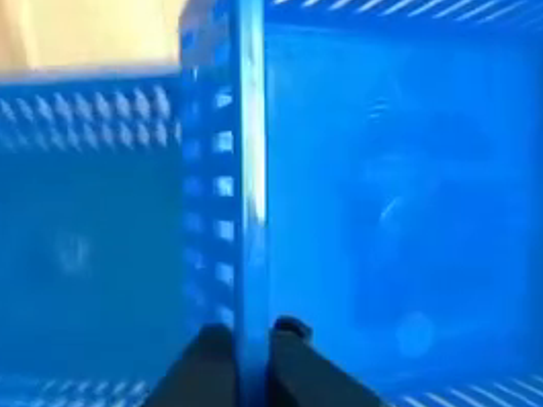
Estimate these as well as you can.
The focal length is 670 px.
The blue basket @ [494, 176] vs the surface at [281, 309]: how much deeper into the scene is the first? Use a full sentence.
From the camera, the blue basket @ [494, 176] is more distant than the surface at [281, 309] by 33 millimeters.

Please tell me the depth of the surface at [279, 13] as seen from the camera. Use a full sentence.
The range from the camera to the surface at [279, 13] is 178 millimeters.

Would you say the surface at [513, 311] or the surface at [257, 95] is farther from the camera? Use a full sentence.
Depth comparison of the surface at [513, 311] and the surface at [257, 95]: the farther is the surface at [513, 311].

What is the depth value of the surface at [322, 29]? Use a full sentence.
Looking through the camera, the surface at [322, 29] is about 188 millimeters away.

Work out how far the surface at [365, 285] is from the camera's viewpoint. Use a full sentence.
The camera sees the surface at [365, 285] at a depth of 195 millimeters.

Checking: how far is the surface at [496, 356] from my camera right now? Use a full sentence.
From the lens, the surface at [496, 356] is about 215 millimeters away.

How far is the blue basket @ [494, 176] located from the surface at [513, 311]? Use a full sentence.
Taking depth into account, the blue basket @ [494, 176] and the surface at [513, 311] are 43 millimeters apart.

